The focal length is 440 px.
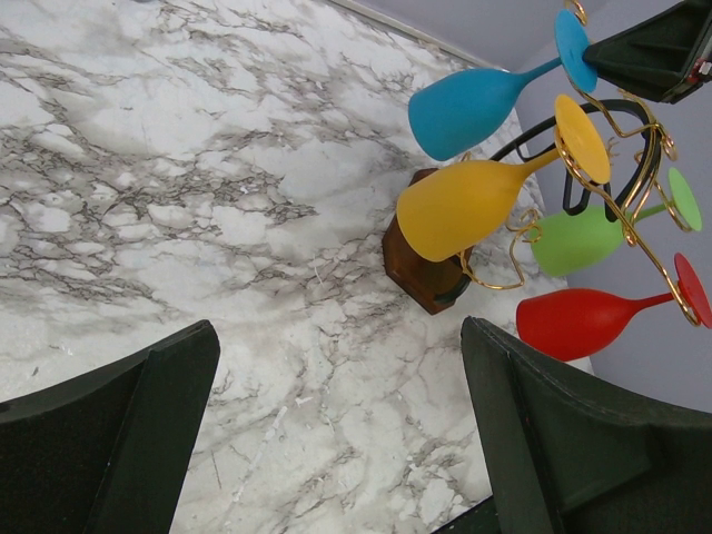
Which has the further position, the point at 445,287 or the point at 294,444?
the point at 445,287

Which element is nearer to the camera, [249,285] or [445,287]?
[249,285]

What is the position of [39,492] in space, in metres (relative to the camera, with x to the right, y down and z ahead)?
(-0.049, 0.033, 0.066)

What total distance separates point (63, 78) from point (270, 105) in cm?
20.5

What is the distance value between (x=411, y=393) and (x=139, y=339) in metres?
0.31

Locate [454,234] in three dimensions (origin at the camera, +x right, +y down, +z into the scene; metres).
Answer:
(0.085, -0.035, 0.393)

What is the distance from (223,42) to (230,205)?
0.20 m

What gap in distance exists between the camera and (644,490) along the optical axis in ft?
0.19

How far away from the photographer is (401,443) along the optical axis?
0.49 m

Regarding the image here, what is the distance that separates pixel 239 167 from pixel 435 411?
1.200 ft

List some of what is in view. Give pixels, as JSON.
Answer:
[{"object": "wine glass rack", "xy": [426, 270]}]

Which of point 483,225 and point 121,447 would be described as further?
point 483,225

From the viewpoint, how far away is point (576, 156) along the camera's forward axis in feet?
0.99

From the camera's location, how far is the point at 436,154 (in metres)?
0.46

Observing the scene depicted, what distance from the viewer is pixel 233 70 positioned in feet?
1.60

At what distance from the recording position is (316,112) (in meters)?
0.55

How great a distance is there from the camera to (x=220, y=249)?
42.1 cm

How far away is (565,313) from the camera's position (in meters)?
0.47
